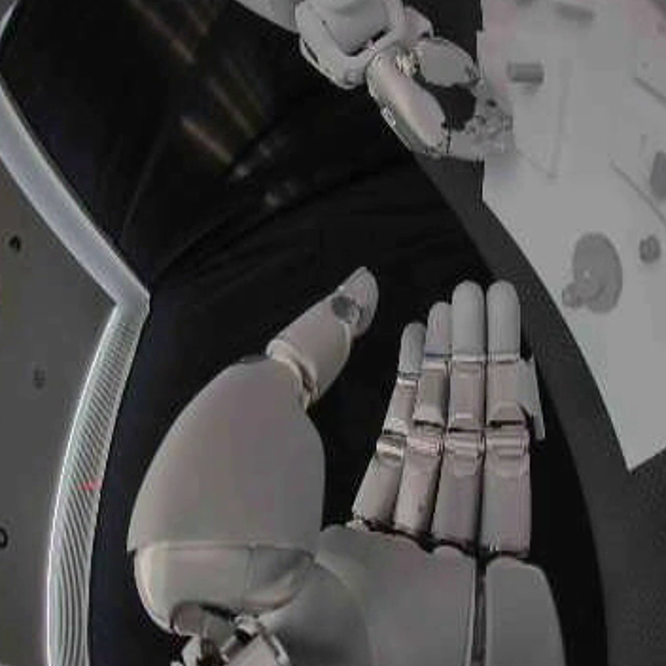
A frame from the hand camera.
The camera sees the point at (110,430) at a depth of 1.3 meters.
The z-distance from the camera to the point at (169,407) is 1.2 meters.
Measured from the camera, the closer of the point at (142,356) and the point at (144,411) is the point at (144,411).
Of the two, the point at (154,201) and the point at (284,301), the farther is the point at (154,201).
